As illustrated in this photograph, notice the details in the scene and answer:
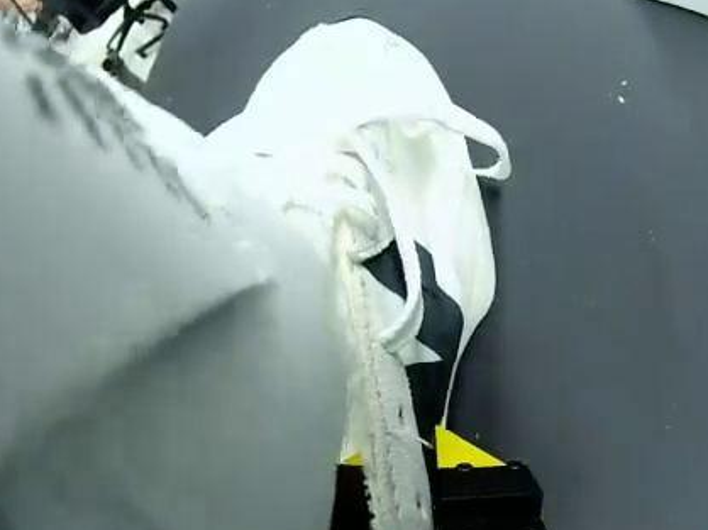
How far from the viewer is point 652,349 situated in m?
0.123

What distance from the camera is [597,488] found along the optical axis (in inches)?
4.67

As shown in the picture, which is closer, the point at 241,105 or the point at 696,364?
the point at 696,364

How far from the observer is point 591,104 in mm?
149

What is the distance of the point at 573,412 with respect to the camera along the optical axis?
0.428 feet

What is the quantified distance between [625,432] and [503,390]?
2.72 inches

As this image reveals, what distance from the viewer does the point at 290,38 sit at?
0.693 ft

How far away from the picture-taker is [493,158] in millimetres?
160

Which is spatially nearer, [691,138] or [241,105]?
[691,138]

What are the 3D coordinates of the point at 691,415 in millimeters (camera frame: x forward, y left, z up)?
(108, -168, -74)

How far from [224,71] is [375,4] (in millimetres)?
114

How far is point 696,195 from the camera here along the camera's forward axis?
12.5 centimetres

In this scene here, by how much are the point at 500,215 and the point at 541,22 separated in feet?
0.459

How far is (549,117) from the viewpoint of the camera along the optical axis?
0.155m

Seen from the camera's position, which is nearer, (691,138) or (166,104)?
(691,138)

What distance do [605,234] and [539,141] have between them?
5.7 cm

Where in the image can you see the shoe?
(371, 154)

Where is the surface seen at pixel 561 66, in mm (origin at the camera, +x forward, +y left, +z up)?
(157, -110, 118)
